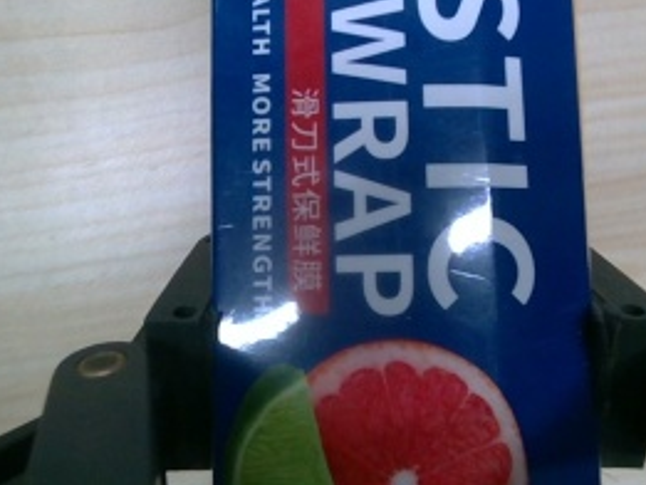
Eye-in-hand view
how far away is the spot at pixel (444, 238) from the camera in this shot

Estimated at 7.5 cm.

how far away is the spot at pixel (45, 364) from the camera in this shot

Estimated at 16.0 cm.

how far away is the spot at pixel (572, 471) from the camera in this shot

Estimated at 7.2 cm.

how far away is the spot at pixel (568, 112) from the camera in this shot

Estimated at 7.9 cm.

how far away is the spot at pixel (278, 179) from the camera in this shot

Estimated at 7.8 cm.

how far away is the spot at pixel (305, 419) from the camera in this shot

Estimated at 7.2 cm.

